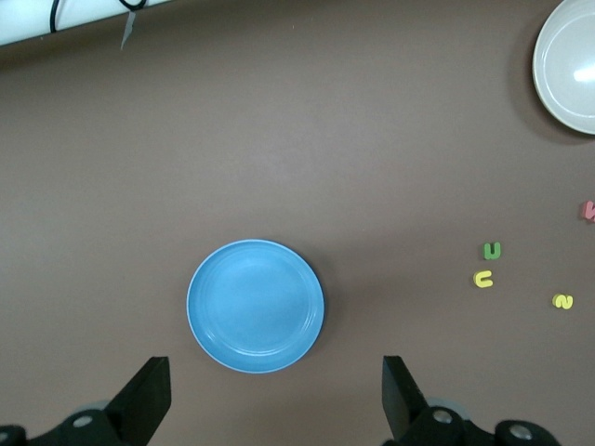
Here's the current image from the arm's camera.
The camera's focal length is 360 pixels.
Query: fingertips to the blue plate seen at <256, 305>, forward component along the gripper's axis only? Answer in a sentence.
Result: Ignoring sideways offset, the blue plate seen at <256, 305> is ahead of the fingertips along the gripper's axis by 36.5 centimeters.
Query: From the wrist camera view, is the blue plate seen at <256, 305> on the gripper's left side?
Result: yes
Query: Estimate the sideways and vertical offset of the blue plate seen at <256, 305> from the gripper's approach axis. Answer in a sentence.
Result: In the gripper's frame, pointing the fingers straight at the blue plate seen at <256, 305> calls for a shift of 5.6 centimeters left and 8.6 centimeters down.
